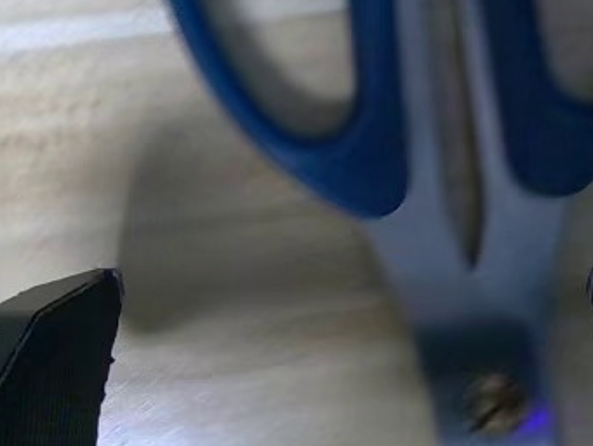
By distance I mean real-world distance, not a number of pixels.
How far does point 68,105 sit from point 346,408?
0.211 feet

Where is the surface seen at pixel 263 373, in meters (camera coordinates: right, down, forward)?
(-0.005, 0.024, 0.107)

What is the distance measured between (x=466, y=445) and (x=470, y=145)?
0.04 metres

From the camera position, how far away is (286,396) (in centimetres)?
10.7

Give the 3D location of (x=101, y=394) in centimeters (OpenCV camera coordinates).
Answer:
(-2.6, 2.3, 9.0)

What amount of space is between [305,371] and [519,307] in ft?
0.11

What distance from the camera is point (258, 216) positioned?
0.11 m

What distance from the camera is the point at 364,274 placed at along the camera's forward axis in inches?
4.19

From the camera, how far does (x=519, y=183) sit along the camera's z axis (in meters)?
0.10

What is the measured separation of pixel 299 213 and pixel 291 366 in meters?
0.02

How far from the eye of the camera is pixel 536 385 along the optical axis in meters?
0.10

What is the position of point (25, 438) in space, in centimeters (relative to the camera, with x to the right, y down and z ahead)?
(-2.7, 2.2, 6.9)

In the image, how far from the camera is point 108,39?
10.7cm

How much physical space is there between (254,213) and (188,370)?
0.088ft

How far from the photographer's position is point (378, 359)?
0.11 metres

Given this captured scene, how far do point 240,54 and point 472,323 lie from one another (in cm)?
5.3

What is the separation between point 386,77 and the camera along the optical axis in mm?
99

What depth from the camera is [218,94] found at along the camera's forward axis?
0.10 m
